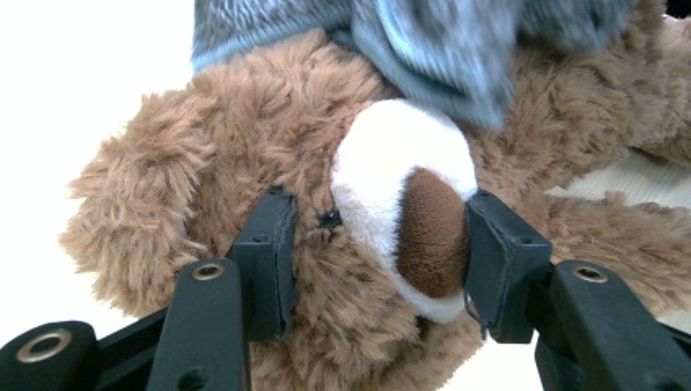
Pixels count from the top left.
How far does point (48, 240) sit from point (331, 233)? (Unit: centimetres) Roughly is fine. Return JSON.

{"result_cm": 16}

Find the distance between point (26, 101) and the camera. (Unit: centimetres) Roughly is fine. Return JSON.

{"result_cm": 22}

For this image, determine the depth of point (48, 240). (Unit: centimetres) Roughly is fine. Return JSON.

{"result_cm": 17}

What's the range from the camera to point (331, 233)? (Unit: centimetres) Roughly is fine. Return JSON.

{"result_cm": 10}

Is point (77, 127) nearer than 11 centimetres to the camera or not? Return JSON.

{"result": false}

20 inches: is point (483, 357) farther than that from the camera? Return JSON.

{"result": false}

